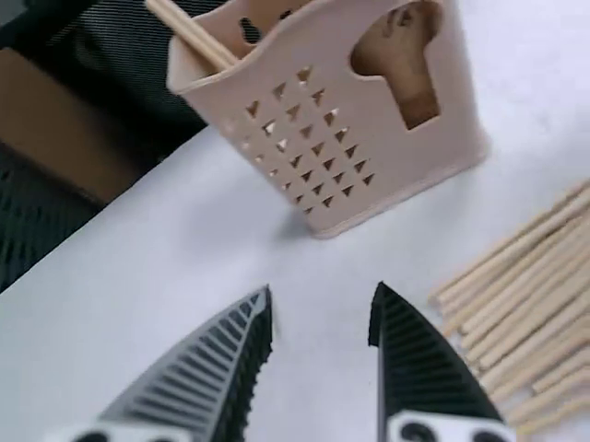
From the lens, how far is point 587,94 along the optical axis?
243 mm

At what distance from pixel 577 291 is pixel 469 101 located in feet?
0.38

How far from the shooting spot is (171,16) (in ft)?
0.78

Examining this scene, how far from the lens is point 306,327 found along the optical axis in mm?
262

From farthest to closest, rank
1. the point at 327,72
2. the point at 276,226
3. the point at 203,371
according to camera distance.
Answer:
the point at 276,226 > the point at 327,72 > the point at 203,371

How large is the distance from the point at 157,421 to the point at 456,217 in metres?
0.21

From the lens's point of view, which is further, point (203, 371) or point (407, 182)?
point (407, 182)

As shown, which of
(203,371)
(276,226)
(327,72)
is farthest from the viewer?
(276,226)

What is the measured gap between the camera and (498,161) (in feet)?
0.82

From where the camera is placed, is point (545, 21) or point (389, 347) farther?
point (545, 21)

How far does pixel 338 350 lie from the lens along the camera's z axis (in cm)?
24.6

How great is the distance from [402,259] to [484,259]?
0.04 meters

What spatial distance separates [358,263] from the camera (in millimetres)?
265

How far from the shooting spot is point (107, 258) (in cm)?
39.6

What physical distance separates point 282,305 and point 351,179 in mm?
95

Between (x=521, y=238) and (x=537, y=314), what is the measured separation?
0.04m

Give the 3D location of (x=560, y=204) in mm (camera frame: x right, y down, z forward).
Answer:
(145, -6, 223)

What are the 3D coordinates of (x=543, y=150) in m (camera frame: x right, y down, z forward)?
(0.147, -0.038, 0.241)

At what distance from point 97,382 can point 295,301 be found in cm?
18.1

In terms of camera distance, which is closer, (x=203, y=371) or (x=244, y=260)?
(x=203, y=371)

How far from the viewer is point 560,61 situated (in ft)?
0.86

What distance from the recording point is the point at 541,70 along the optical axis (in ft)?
0.87

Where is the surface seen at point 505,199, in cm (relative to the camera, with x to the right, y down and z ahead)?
(12.4, -0.9, 23.8)
